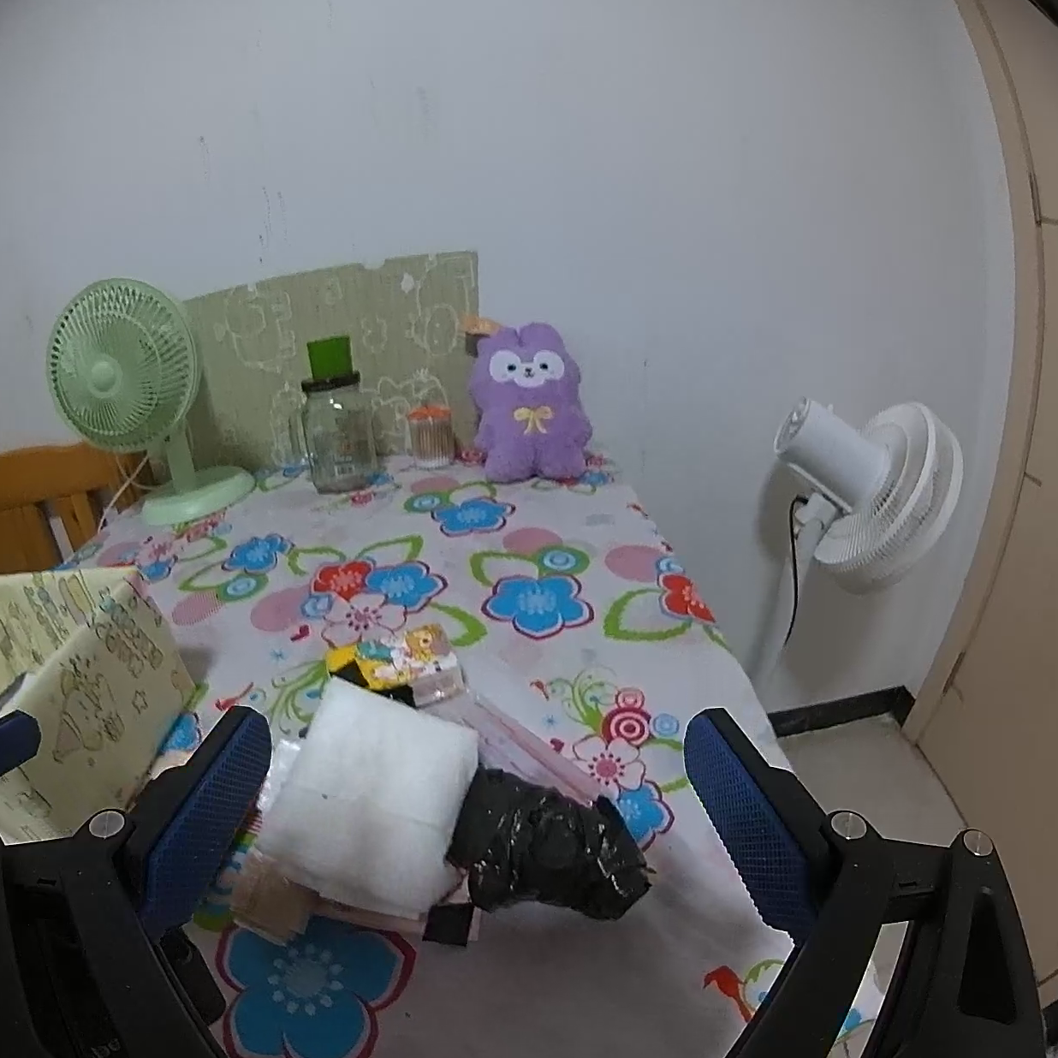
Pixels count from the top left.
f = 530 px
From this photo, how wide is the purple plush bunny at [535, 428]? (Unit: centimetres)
12.0 centimetres.

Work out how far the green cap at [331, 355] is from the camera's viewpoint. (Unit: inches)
22.2 inches.

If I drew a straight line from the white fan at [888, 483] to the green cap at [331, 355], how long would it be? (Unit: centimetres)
71.5 centimetres.

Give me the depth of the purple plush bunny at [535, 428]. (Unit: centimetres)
58.8 centimetres.

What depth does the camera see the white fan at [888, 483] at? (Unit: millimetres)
524 millimetres.

